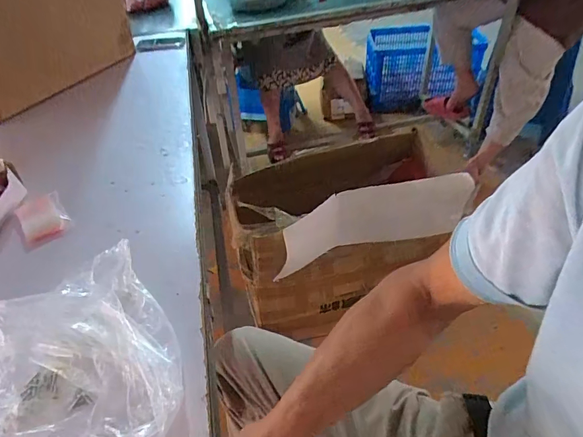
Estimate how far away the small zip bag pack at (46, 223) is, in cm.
61.8
